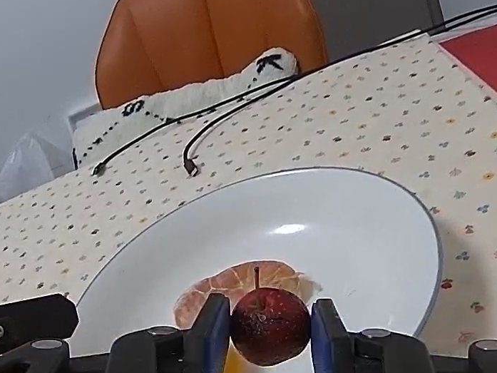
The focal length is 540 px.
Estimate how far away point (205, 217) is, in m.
0.35
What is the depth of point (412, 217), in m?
0.27
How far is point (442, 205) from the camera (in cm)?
32.2
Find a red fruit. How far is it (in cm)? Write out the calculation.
Pixel: (268, 319)
Edges: (270, 287), (270, 365)
Size in the image = 365 - 287 = 78 px
Physical size ≈ 2.0 cm
Distance from the camera = focal length × physical size / size in the image = 540 × 2.0 / 78 = 13.8 cm
